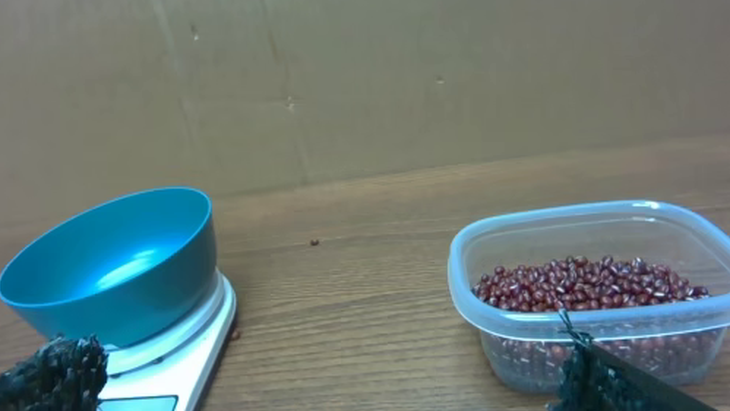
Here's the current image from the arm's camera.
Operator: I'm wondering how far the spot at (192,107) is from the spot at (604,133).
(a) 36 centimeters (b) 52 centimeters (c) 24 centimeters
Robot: b
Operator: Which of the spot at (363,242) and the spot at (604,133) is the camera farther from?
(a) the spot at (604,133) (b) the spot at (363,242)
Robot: a
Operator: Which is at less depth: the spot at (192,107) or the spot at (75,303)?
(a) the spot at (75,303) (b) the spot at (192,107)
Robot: a
